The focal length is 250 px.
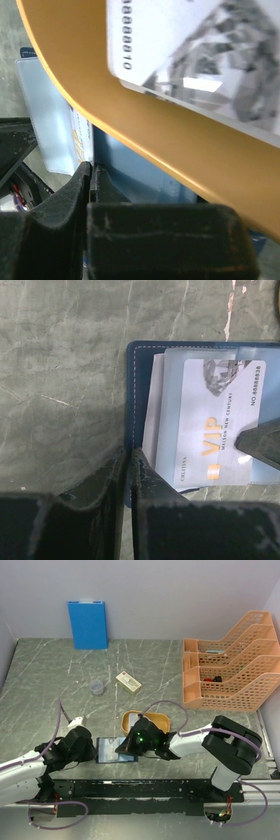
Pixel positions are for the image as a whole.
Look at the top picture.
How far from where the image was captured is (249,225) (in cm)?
4.7

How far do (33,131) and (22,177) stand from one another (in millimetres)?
150

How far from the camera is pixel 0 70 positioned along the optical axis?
23.8 centimetres

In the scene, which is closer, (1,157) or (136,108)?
(136,108)

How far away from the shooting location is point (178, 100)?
2.41 inches

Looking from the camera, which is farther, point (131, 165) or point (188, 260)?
point (131, 165)

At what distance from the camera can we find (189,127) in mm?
64

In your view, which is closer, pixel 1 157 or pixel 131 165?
pixel 131 165

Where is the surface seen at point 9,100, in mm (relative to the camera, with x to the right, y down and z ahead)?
(-139, -42, 253)

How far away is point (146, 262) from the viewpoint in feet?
0.098

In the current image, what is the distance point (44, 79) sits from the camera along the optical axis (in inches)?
5.70

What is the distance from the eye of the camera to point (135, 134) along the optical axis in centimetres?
6.2

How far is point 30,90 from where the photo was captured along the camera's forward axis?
0.153 metres

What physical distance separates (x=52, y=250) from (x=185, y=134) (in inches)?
1.53

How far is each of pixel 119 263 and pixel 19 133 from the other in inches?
7.16

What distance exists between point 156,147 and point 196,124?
1.3 cm

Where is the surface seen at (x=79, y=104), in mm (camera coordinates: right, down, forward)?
(-17, -10, 71)
